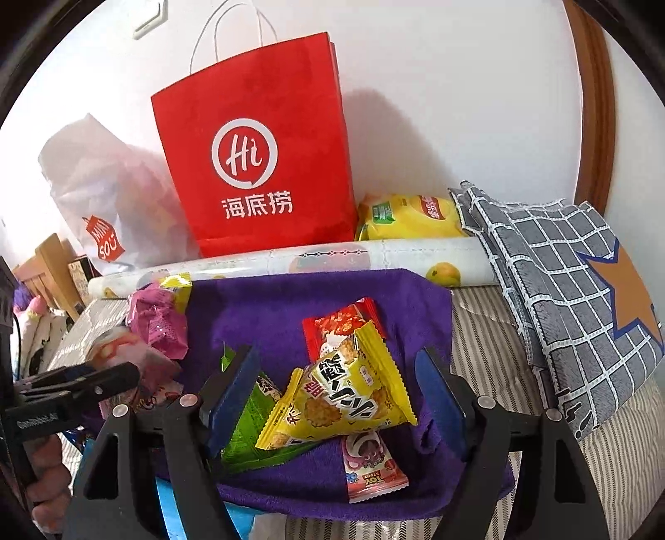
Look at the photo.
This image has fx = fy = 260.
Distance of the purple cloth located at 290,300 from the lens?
25.7 cm
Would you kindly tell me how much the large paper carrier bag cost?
Sorry, the photo can't show that
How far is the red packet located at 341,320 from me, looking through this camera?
20.7 cm
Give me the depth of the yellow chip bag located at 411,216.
30.8 cm
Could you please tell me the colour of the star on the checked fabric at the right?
Orange-brown with a blue border
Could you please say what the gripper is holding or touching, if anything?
The gripper's jaws are open and don't appear to be holding anything.
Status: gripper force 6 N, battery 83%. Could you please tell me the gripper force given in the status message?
6 N
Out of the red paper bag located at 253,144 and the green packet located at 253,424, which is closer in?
the green packet
